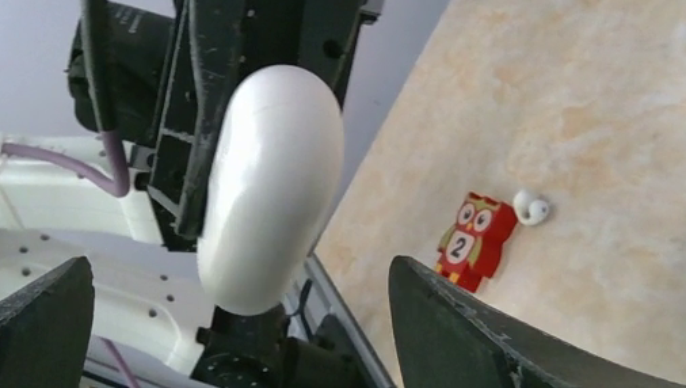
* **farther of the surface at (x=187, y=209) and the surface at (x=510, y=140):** surface at (x=510, y=140)
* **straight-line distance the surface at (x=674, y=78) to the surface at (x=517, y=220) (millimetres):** 132
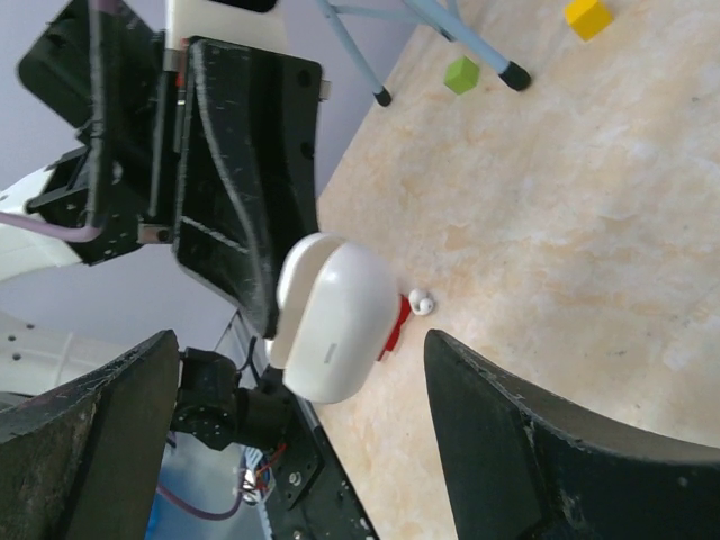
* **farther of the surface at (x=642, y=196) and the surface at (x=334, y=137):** surface at (x=334, y=137)
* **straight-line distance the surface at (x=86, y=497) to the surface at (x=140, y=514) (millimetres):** 32
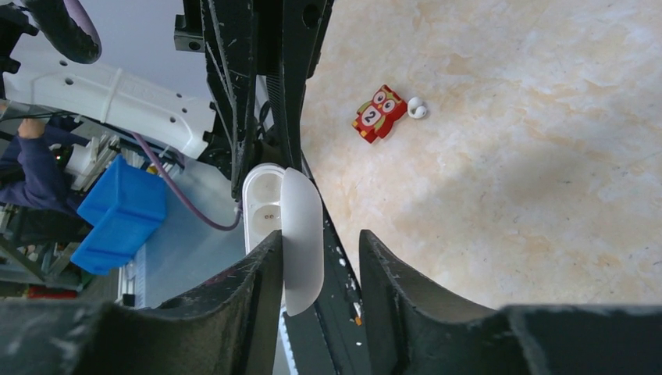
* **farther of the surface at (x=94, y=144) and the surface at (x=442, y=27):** surface at (x=94, y=144)
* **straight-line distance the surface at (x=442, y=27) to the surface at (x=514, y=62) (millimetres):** 122
